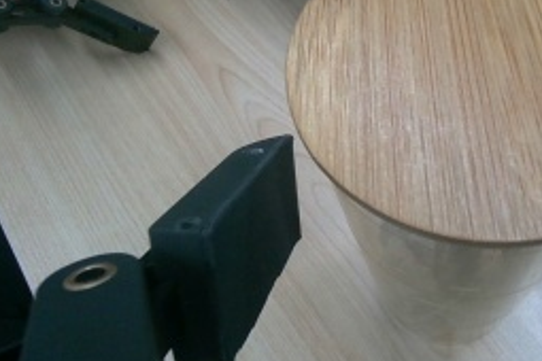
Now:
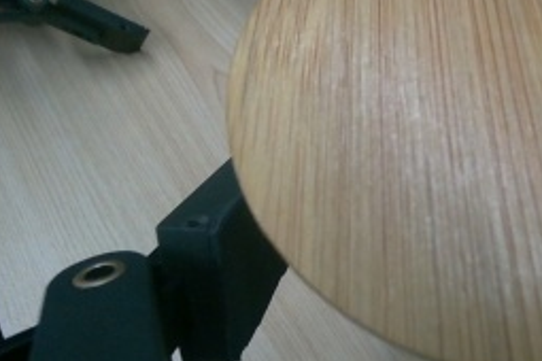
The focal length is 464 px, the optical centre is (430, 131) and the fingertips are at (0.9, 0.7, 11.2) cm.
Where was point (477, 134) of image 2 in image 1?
[453, 102]
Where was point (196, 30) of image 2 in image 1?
[201, 31]
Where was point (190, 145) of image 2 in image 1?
[200, 136]
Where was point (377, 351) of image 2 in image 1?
[373, 311]
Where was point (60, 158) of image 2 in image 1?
[80, 149]
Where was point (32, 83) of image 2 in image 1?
[49, 81]
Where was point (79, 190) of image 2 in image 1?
[99, 177]
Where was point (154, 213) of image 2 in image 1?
[169, 197]
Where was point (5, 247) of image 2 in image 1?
[34, 229]
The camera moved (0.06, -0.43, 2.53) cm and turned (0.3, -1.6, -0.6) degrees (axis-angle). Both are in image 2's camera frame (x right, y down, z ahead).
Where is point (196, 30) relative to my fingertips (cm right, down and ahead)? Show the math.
In image 1: (201, 31)
Lens distortion: small
Without the rotation = (201, 31) rotated by (-0.3, 1.6, 0.6) degrees = (218, 33)
Shift in x = 218 - 196 = 22 px
Pixels from centre = 218 - 430 = -212 px
Depth = (focal length * move right - pixels from centre * move ahead) / shift = (464 * 0.06 - (-212) * 2.53) / 22 = (27.84 - (-536.36)) / 22 = 564.2 / 22 = 25.6 cm
Right of the camera = (x - centre x) * depth / focal length = (196 - 430) * 25.6 / 464 = -12.9 cm
Down from the camera = (y - centre y) * depth / focal length = (30 - 131) * 25.6 / 464 = -5.6 cm
Offset = (right, down, depth) - fingertips = (-12.9, -5.6, 25.6) - (0.9, 0.7, 11.2) = (-13.8, -6.3, 14.4) cm
Is that point where the fingertips would close? no
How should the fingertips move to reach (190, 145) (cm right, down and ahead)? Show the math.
In image 1: (200, 136)
Lens distortion: small
Without the rotation = (200, 136) rotated by (-0.3, 1.6, 0.6) degrees = (216, 136)
Shift in x = 216 - 190 = 26 px
Pixels from centre = 216 - 430 = -214 px
Depth = (focal length * move right - pixels from centre * move ahead) / shift = (464 * 0.06 - (-214) * 2.53) / 26 = (27.84 - (-541.42)) / 26 = 569.26 / 26 = 21.9 cm
Right of the camera = (x - centre x) * depth / focal length = (190 - 430) * 21.9 / 464 = -11.3 cm
Down from the camera = (y - centre y) * depth / focal length = (145 - 131) * 21.9 / 464 = 0.7 cm
Offset = (right, down, depth) - fingertips = (-11.3, 0.7, 21.9) - (0.9, 0.7, 11.2) = (-12.2, 0.0, 10.7) cm
Is that point where the fingertips would close? no
